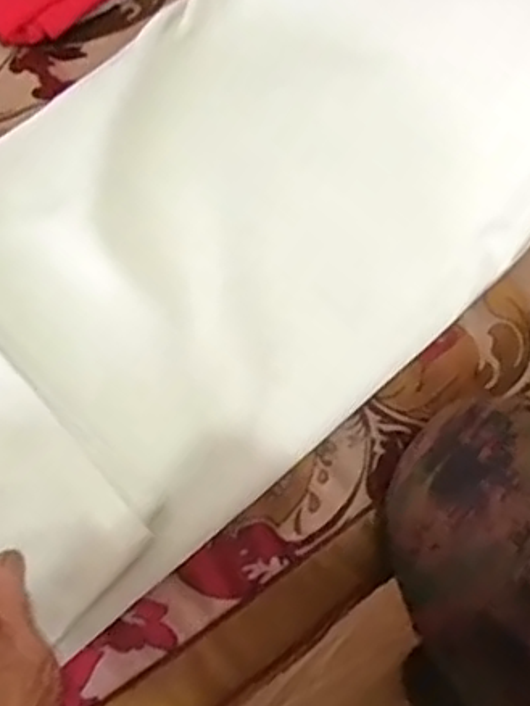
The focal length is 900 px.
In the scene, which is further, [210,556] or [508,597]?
[210,556]

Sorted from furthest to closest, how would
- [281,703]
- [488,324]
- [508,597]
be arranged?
1. [281,703]
2. [488,324]
3. [508,597]

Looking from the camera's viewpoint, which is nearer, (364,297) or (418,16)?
(364,297)

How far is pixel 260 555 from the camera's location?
0.429 meters

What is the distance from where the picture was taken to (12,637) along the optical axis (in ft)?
1.121

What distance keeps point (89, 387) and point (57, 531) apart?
0.067 m

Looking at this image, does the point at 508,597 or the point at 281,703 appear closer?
the point at 508,597

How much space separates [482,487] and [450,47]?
25.5 centimetres

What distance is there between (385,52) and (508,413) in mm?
223

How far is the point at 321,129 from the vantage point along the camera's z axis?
490 mm

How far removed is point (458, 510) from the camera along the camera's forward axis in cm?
37.7

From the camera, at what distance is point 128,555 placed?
1.265 feet

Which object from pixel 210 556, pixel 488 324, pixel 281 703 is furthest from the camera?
pixel 281 703

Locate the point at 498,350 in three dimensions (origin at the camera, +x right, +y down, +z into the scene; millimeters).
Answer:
(123, -1, 470)

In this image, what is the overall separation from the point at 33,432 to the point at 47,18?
11.95 inches

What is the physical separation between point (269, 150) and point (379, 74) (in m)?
0.077

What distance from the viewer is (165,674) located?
418 millimetres

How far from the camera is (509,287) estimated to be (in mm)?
469

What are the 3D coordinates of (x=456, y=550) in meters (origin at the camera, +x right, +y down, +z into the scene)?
(0.081, 0.083, 0.377)

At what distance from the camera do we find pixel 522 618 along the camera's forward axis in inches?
14.32

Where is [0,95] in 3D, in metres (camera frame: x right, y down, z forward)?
(-0.161, -0.156, 0.548)

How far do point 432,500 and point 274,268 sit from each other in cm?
13.9

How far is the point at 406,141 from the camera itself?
0.484 meters
